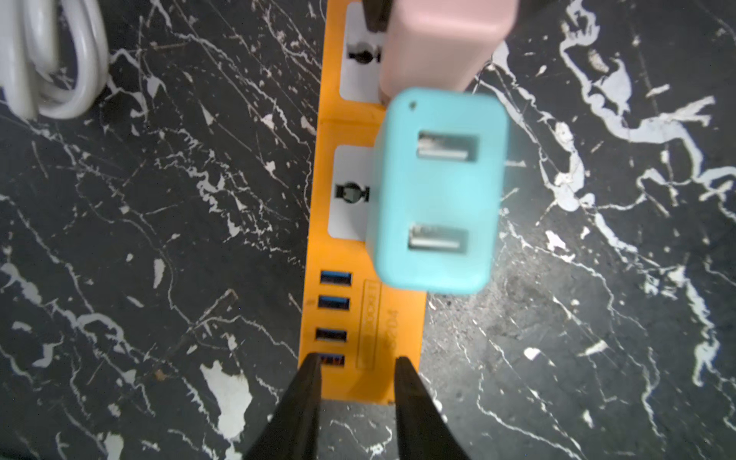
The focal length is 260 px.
How far must I push the gripper forward so the fingertips line up with the orange socket strip at (361, 318)? I need it in centimetres. Leave out the unit.
Answer: 0.6
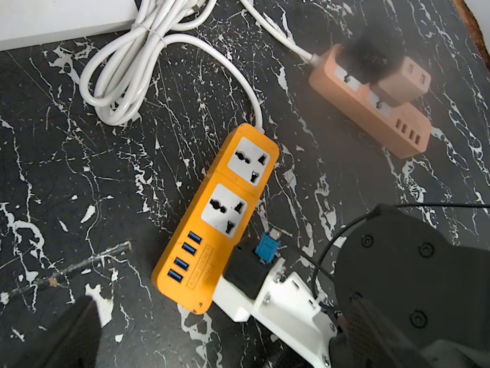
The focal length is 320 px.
How far must I push the gripper forward so the fingertips line up with the orange power strip at (188, 272)? I need it in centimetres. Leave out the unit.
Answer: 11.9
